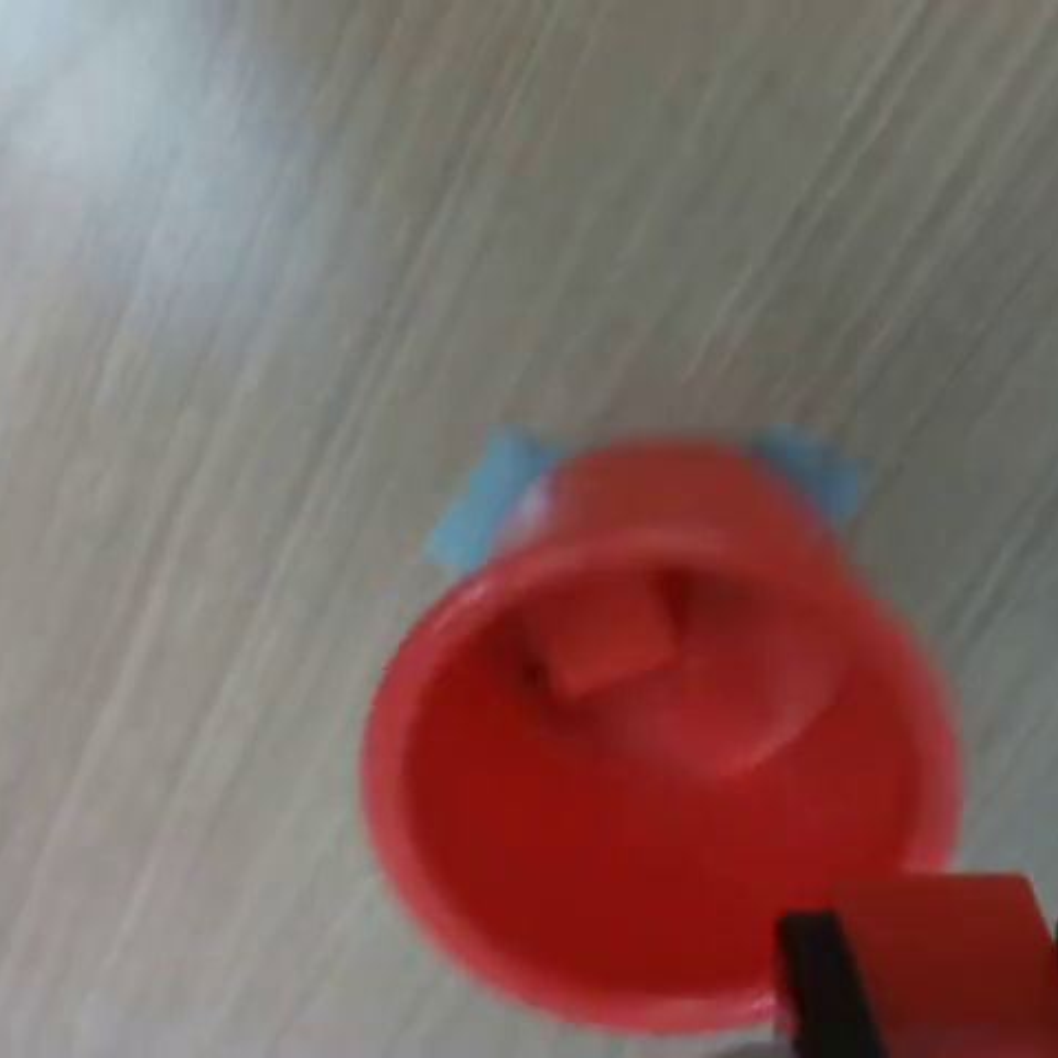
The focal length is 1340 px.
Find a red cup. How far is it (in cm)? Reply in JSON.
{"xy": [660, 728], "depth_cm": 28.8}
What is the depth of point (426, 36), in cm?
24.1
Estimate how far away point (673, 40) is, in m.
0.241
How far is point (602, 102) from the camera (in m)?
0.245
